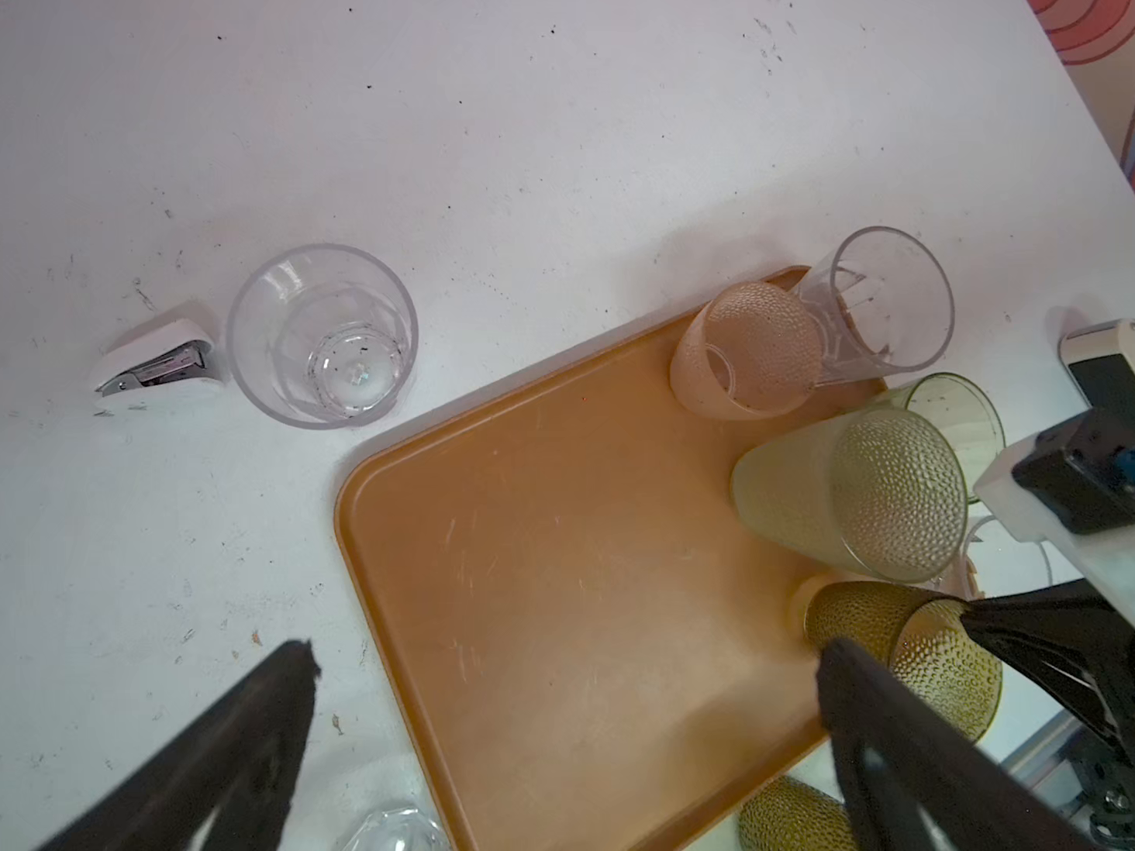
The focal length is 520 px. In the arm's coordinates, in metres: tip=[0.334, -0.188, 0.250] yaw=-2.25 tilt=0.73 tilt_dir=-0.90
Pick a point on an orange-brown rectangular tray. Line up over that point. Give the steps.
Orange-brown rectangular tray: at (574, 597)
Going straight down, the gripper lands at: (485, 565)
Offset right in the picture ≈ 0.056 m
Offset up in the picture ≈ -0.019 m
Picture right, in the arm's axes = (cos(yaw), sin(yaw)) = (cos(-2.25), sin(-2.25)) = (-0.628, -0.778)
Picture up, in the arm's axes = (-sin(yaw), cos(yaw)) = (0.778, -0.628)
Move = offset right * picture right + offset up * picture up = 0.056 * (-0.628, -0.778) + (-0.019) * (0.778, -0.628) = (-0.050, -0.032) m
New position = tip + move = (0.334, -0.188) + (-0.050, -0.032) = (0.284, -0.220) m
Length of the move = sqrt((-0.050)^2 + (-0.032)^2) = 0.059 m
Already lined up (within 0.02 m)? 0.059 >= 0.02, so no
